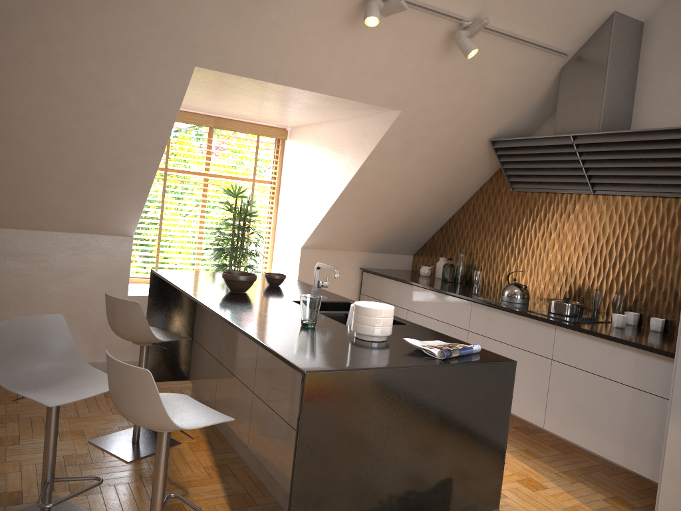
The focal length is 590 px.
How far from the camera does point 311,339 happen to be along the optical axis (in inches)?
97.3

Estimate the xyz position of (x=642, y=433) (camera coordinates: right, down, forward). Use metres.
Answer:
(1.59, 1.07, 3.11)

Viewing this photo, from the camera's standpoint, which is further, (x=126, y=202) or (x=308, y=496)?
(x=126, y=202)

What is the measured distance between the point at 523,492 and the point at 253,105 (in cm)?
322

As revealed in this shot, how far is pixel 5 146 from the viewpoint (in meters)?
3.54

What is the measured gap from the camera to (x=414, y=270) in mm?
5893

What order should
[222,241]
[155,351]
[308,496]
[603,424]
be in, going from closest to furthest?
1. [308,496]
2. [603,424]
3. [155,351]
4. [222,241]

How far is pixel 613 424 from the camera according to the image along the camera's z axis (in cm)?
325

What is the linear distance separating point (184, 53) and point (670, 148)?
9.87 ft

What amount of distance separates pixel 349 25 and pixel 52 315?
219 centimetres

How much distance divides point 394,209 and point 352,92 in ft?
5.03

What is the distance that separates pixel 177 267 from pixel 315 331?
9.86 feet

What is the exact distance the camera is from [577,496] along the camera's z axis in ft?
10.9

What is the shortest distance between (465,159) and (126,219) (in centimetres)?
267

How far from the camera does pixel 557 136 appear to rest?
404 cm

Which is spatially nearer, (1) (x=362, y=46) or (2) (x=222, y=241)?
(1) (x=362, y=46)

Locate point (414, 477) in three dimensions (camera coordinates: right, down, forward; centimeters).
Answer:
(28, 94, 225)

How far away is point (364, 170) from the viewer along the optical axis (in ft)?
15.0

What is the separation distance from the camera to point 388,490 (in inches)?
86.5

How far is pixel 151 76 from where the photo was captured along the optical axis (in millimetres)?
3366

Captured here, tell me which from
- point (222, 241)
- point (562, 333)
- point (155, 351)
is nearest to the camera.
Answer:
point (562, 333)

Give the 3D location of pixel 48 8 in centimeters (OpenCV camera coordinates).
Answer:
(-143, -109, 288)

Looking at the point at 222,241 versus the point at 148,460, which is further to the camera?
the point at 222,241
